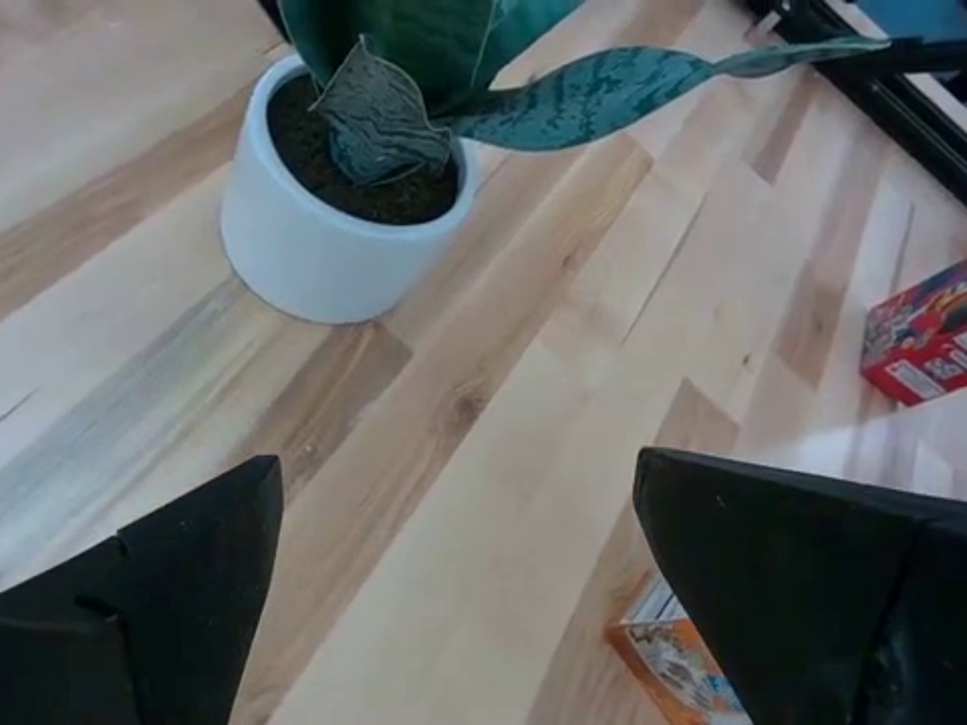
lens-to-plant seen at (373, 141) distance (meters): 0.210
horizontal and vertical TCP correction for the plant seen at (373, 141) (meters): left 0.018 / up 0.052
